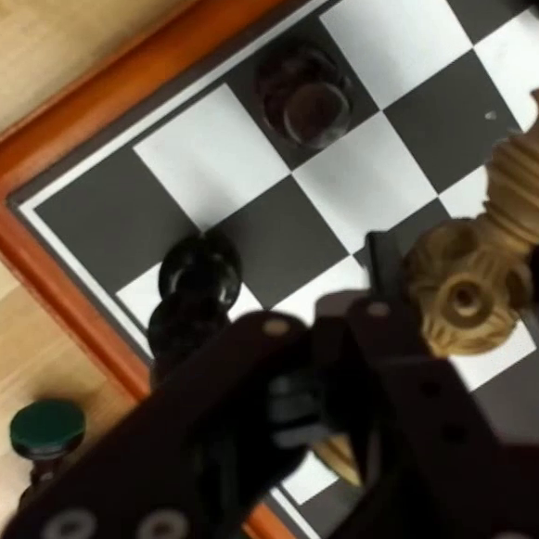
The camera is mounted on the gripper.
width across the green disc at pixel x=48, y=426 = 2.7cm
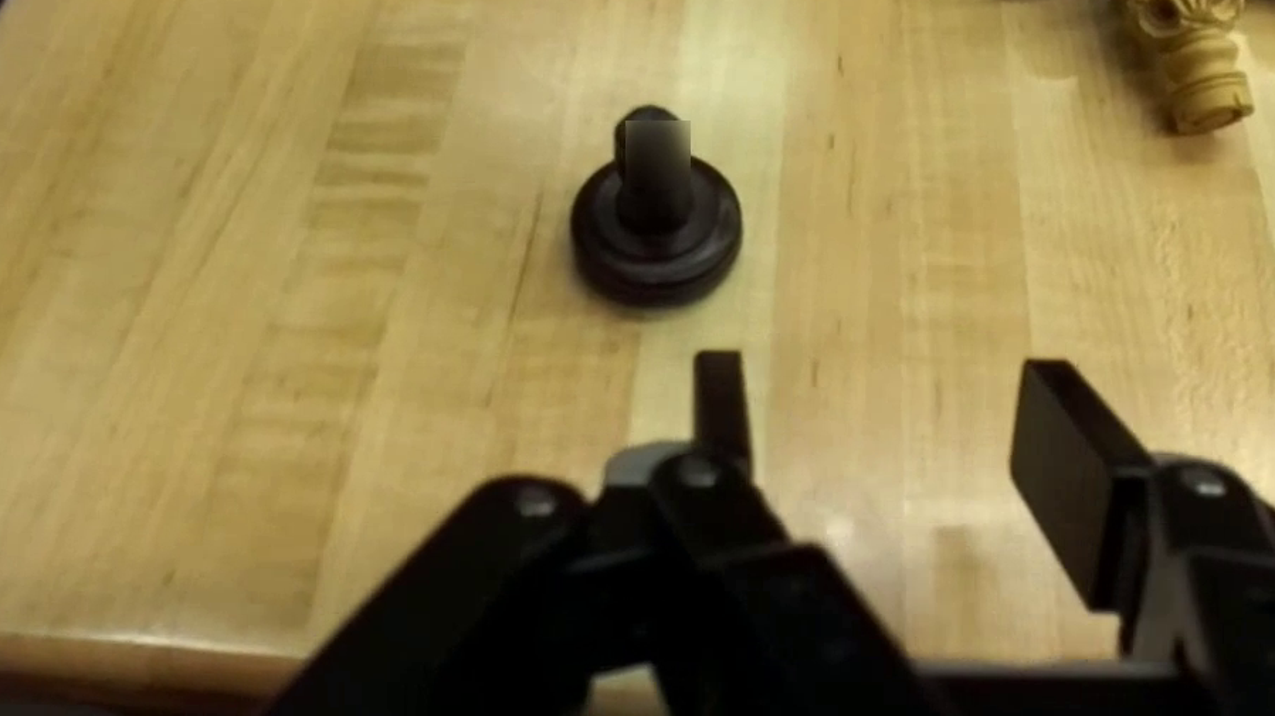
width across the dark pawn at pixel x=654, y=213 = 3.5cm
